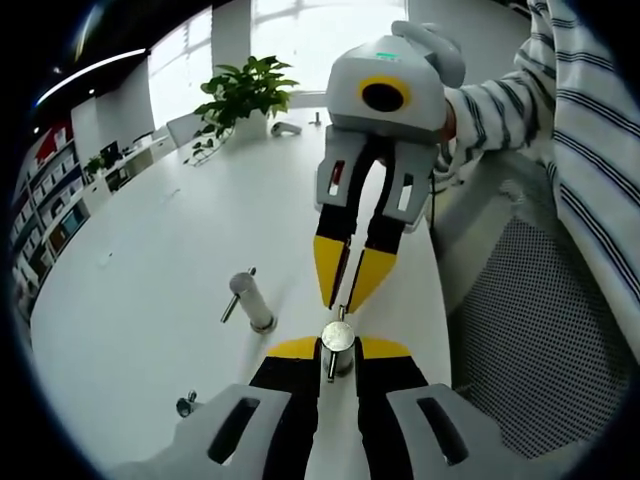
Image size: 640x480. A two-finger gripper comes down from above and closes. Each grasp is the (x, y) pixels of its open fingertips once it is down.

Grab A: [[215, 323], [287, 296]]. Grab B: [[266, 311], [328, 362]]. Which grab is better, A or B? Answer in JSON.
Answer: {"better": "A", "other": "finger_hits_object"}

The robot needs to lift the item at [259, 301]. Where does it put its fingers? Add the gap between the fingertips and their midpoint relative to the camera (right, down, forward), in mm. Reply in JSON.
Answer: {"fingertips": [[223, 309], [282, 309]], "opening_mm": 53, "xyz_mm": [-68, 54, 159]}

